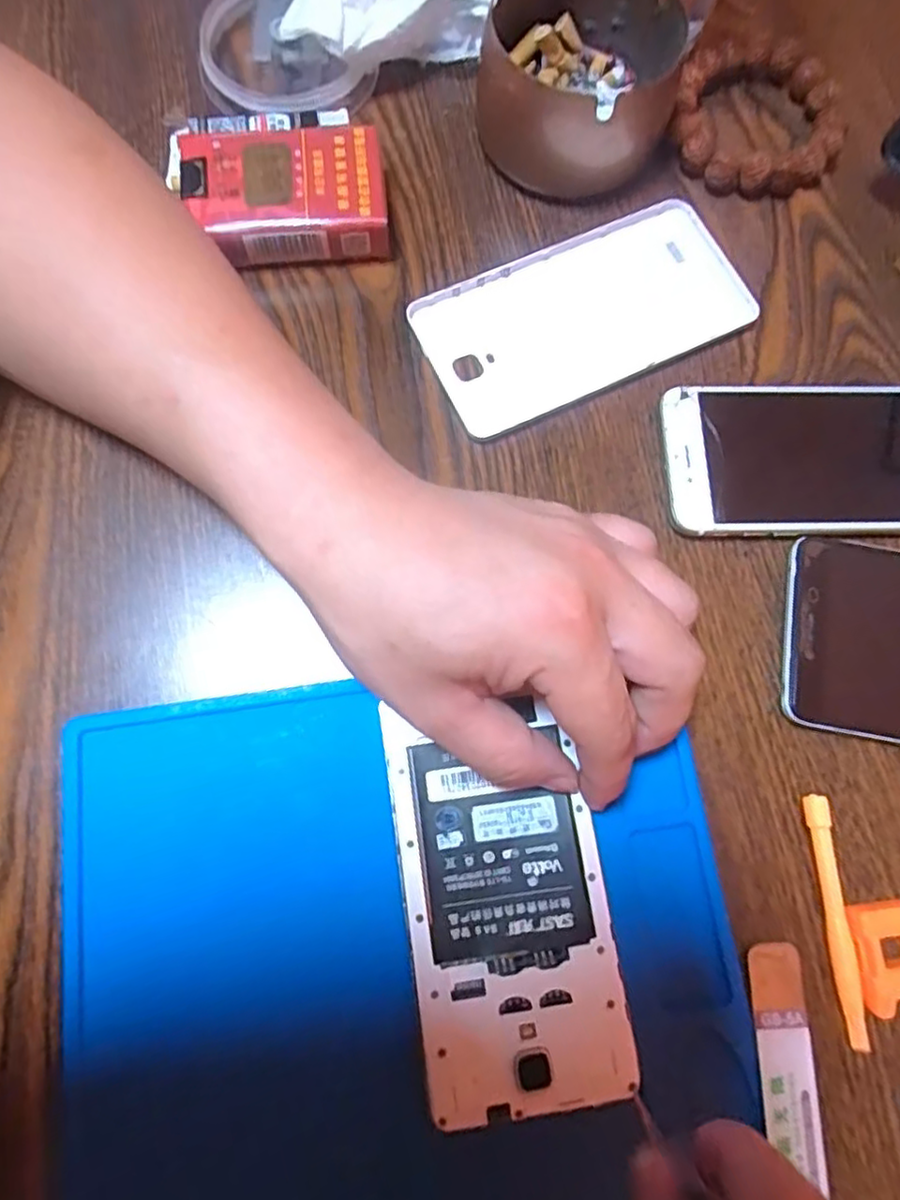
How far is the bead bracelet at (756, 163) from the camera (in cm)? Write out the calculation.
Endpoints: (670, 124), (844, 124)
Real size ~ 8.4 cm
Size in the image = 844 - 670 = 174 px
Focal length ~ 650 px
Depth = focal length * real size / size in the image = 650 * 8.4 / 174 = 31.4 cm
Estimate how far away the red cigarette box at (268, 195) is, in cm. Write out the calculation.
Endpoints: (178, 195), (386, 195)
Real size ~ 9.2 cm
Size in the image = 386 - 178 = 208 px
Depth = focal length * real size / size in the image = 650 * 9.2 / 208 = 28.7 cm
